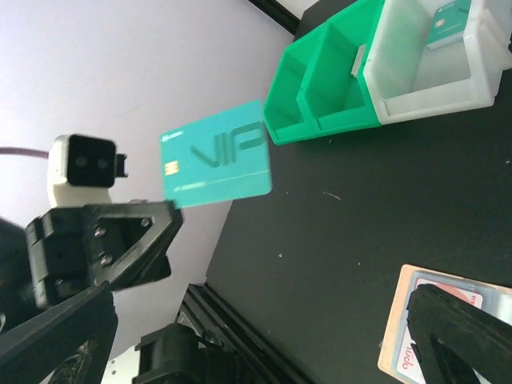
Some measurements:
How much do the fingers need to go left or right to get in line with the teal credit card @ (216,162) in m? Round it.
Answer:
0.03 left
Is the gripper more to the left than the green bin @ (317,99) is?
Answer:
yes
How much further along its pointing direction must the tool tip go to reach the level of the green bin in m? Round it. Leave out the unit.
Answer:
0.42
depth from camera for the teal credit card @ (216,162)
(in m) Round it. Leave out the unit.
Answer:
0.19
